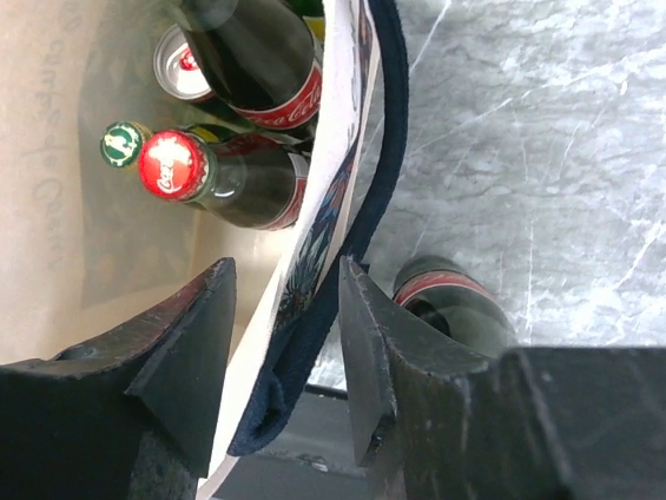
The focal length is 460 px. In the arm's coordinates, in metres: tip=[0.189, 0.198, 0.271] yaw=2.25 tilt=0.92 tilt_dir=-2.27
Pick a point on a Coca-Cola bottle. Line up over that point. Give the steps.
Coca-Cola bottle: at (249, 178)
Going straight down, the gripper lands at: (294, 268)
Offset right in the image ≈ -0.039 m
Offset up in the image ≈ 0.038 m
Image right, in the arm's axes = (cos(yaw), sin(yaw)) = (cos(2.25), sin(2.25)) = (-0.628, 0.778)
Image up, in the arm's axes = (-sin(yaw), cos(yaw)) = (-0.778, -0.628)
Move = offset right · image right + offset up · image up = -0.039 · (-0.628, 0.778) + 0.038 · (-0.778, -0.628) = (-0.005, -0.054) m
Target = tip + move = (0.189, 0.198) + (-0.005, -0.054) = (0.184, 0.144) m
Length of the move = √((-0.005)² + (-0.054)²) = 0.054 m
Lined up before the move (within 0.02 m)? 0.054 ≥ 0.02, so no
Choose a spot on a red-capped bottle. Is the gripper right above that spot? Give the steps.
Red-capped bottle: at (257, 52)
Going straight down, the gripper lands at: (294, 268)
Offset right in the image ≈ -0.028 m
Offset up in the image ≈ 0.092 m
Image right, in the arm's axes = (cos(yaw), sin(yaw)) = (cos(2.25), sin(2.25)) = (-0.628, 0.778)
Image up, in the arm's axes = (-sin(yaw), cos(yaw)) = (-0.778, -0.628)
Move = offset right · image right + offset up · image up = -0.028 · (-0.628, 0.778) + 0.092 · (-0.778, -0.628) = (-0.054, -0.080) m
Target = tip + move = (0.189, 0.198) + (-0.054, -0.080) = (0.135, 0.118) m
Length of the move = √((-0.054)² + (-0.080)²) = 0.097 m
Lined up (within 0.02 m)? 0.097 ≥ 0.02, so no
